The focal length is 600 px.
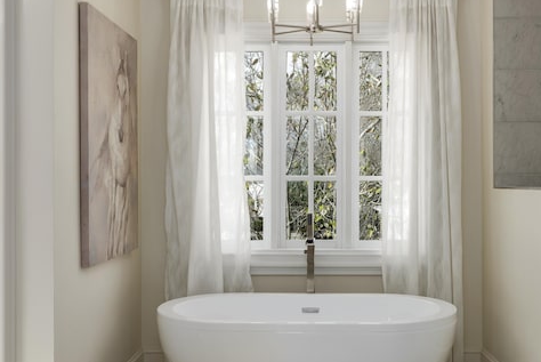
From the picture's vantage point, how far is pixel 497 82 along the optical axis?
3716 millimetres

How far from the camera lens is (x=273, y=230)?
4140 mm

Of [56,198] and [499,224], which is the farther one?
[499,224]

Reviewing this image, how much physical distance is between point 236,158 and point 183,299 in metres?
0.97

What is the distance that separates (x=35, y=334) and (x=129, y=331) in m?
1.22

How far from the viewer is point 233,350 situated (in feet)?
9.97

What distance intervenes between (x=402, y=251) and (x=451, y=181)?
0.56 m

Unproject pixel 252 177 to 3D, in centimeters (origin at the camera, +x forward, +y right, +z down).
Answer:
(418, -12, -2)

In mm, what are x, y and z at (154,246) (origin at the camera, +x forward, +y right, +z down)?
(4111, -780, 440)

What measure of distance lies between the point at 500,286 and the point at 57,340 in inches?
99.5

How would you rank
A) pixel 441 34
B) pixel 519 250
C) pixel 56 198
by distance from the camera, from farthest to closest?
pixel 441 34, pixel 519 250, pixel 56 198

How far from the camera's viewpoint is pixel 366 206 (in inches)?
163

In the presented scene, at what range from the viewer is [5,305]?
2.60 m

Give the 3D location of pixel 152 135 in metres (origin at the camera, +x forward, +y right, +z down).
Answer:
(4.12, -0.79, -0.31)

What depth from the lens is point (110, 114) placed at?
3404 millimetres

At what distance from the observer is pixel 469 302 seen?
3966 millimetres

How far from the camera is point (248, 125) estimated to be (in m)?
4.19

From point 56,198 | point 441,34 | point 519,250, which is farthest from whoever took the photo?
point 441,34

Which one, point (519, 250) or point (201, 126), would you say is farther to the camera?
point (201, 126)

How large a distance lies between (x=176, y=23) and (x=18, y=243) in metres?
1.93

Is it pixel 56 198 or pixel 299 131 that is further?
pixel 299 131

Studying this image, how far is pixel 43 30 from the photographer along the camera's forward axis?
8.81ft

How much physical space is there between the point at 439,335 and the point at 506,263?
2.54 feet
